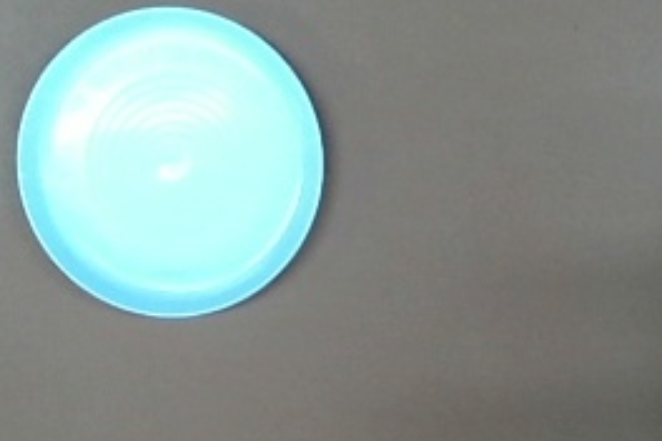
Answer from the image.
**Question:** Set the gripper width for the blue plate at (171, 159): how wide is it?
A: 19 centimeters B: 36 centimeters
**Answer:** A

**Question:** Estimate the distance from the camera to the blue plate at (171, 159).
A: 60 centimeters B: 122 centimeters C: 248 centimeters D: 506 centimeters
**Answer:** A

